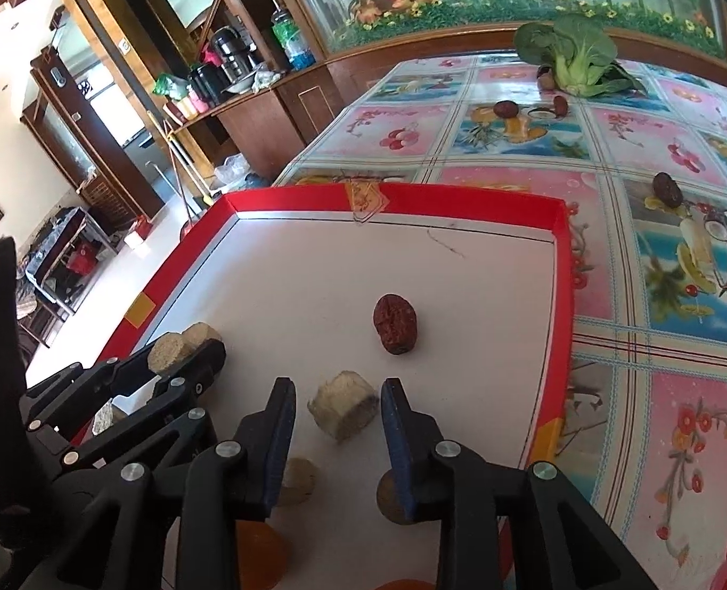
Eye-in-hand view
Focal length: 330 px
**How far into the scene is the pale tan block located at (344, 410), counting from the camera?**
4.7 inches

**How far does the camera sit from the wrinkled red date located at (395, 323)?**
5.7 inches

**What is the direct line distance between the pale tan block located at (344, 410) and the wrinkled red date located at (395, 323)?**
1.8 inches

**Give the 3D distance separating the tan hexagonal cake located at (171, 351) and point (503, 474).**
6.3 inches

**Give the 3D distance separating point (586, 469) and point (201, 316).**
9.4 inches

**Point (201, 554) to point (501, 233), how far?**
7.3 inches

